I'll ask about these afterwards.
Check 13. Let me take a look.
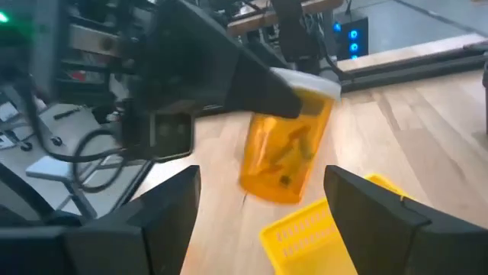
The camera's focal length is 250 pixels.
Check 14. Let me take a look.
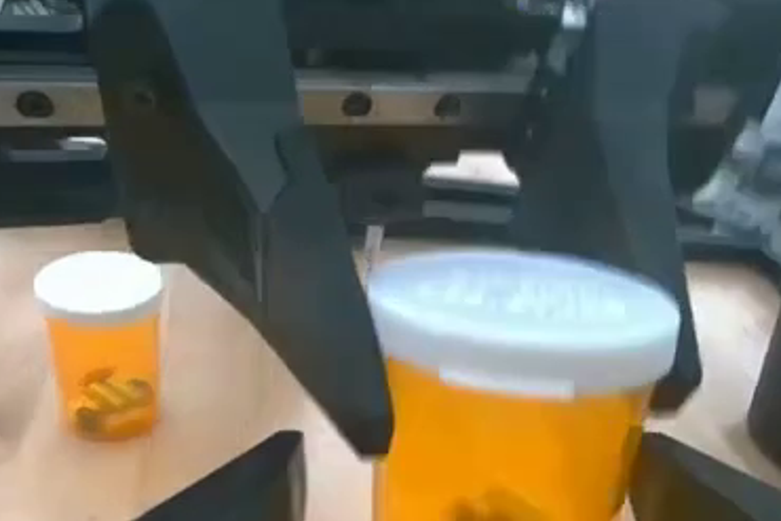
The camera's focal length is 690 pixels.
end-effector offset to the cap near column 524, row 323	0.01 metres to the right, then 0.03 metres up, then 0.01 metres back
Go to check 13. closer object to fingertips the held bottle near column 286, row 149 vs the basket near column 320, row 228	The held bottle
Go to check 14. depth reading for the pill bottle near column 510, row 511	0.10 metres
